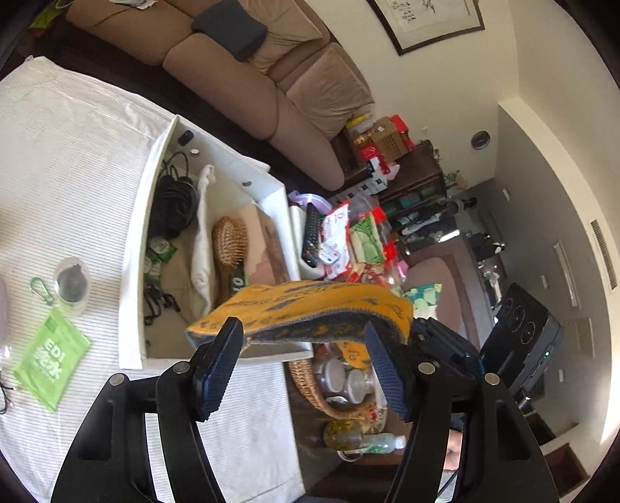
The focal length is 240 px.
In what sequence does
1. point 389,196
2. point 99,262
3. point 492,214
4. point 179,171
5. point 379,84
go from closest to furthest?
point 99,262 → point 179,171 → point 379,84 → point 389,196 → point 492,214

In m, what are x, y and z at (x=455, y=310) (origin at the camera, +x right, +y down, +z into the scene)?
(1.120, 0.401, 1.493)

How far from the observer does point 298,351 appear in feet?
1.30

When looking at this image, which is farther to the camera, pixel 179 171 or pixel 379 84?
pixel 379 84

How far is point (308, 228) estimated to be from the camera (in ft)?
1.81

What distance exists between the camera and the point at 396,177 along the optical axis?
228.2 centimetres

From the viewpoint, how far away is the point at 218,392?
0.08 m

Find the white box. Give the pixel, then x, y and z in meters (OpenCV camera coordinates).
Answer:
(134,248), at (-0.197, -0.010, 0.226)

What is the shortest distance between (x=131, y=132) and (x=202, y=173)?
19.9cm

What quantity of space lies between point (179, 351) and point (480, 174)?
4.11 metres

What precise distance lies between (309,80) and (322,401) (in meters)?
1.59

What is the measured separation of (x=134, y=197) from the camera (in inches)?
12.68

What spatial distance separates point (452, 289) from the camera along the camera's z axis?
1538mm

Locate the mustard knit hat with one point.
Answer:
(310, 313)

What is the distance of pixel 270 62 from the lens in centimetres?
102.6

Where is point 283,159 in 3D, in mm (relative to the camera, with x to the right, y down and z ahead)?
(-111, -512, 1179)

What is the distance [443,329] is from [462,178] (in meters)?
3.39

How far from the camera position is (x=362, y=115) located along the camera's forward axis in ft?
5.77

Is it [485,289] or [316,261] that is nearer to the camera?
[316,261]
